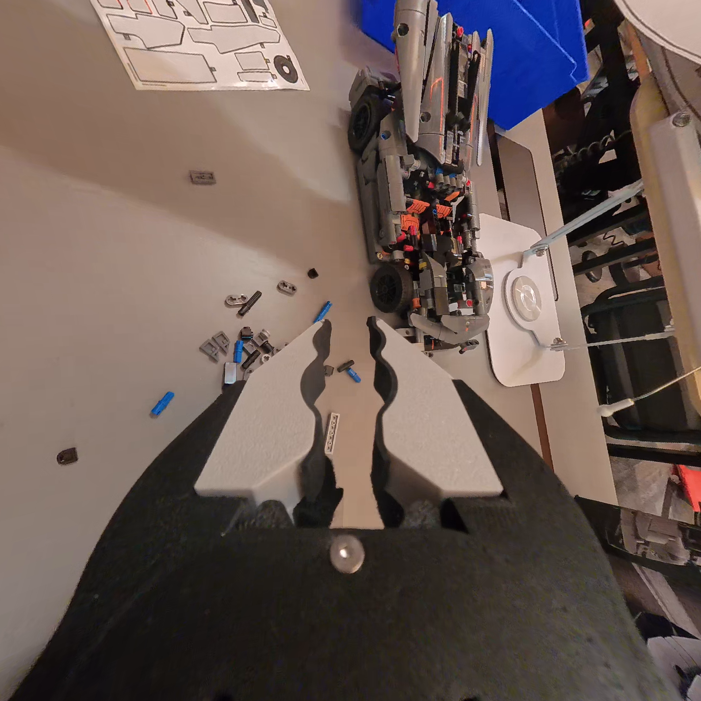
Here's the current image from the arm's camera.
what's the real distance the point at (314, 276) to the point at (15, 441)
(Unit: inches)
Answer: 8.2
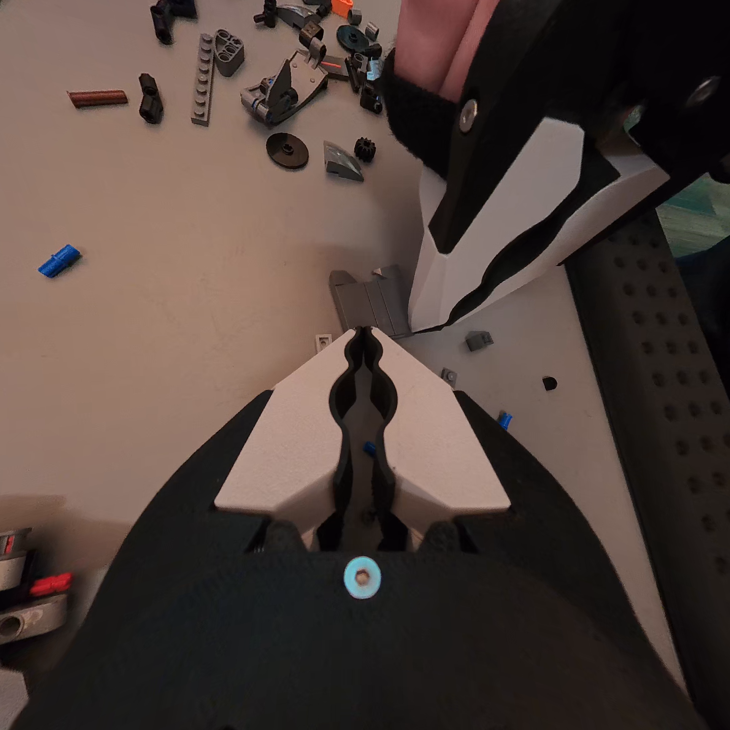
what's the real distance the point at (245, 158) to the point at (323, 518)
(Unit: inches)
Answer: 7.5
